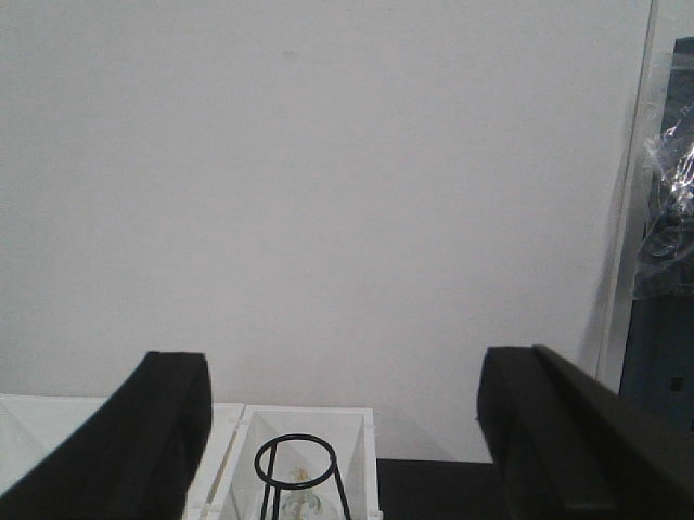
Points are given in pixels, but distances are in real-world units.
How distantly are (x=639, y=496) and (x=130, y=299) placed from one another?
713 mm

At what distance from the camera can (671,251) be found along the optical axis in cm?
56.3

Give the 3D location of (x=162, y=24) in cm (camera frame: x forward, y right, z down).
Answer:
(62.5, -21.3, -25.4)

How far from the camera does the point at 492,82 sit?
62.2 centimetres

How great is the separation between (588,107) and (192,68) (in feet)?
1.513

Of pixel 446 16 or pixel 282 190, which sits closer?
pixel 446 16

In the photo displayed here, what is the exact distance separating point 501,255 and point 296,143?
28.7cm

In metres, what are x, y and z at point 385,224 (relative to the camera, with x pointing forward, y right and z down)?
(0.666, 0.048, -0.024)

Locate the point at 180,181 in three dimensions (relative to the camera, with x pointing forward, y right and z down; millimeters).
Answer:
(667, -206, -78)

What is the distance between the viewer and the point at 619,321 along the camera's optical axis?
25.84 inches

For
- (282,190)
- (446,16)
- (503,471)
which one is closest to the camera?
(503,471)

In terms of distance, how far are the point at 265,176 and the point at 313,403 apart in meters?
0.315

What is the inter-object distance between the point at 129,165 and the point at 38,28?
0.184 meters

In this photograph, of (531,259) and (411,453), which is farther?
(411,453)

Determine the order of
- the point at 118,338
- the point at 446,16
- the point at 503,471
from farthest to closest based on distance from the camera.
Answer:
the point at 118,338
the point at 446,16
the point at 503,471

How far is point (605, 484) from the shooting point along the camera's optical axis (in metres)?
0.076

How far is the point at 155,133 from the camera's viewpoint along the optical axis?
0.655 meters

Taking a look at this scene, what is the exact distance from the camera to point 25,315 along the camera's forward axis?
0.718m

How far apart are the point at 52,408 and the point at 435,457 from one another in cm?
50.1

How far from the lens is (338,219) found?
66.7cm

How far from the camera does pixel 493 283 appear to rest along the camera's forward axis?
676mm

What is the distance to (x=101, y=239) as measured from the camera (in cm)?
68.9
